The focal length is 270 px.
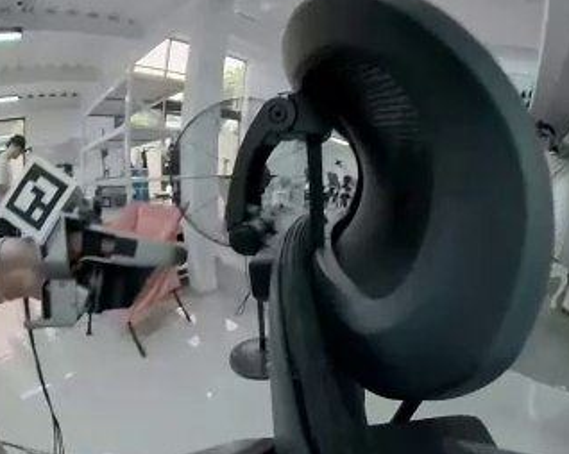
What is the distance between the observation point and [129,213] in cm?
196.7

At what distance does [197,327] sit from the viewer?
186.8 cm

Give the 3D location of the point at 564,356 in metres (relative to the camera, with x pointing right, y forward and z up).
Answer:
(1.757, 0.994, -0.704)

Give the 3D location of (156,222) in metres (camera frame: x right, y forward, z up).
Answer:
(-0.865, 1.882, 0.058)

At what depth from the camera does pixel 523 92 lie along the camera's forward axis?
5487 millimetres

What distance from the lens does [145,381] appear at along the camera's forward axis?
1298 mm

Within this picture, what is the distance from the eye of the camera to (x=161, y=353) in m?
1.561

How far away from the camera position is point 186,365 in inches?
56.87

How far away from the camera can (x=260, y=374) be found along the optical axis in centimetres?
134.0

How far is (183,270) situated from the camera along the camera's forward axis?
8.164ft

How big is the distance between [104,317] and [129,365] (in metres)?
0.778
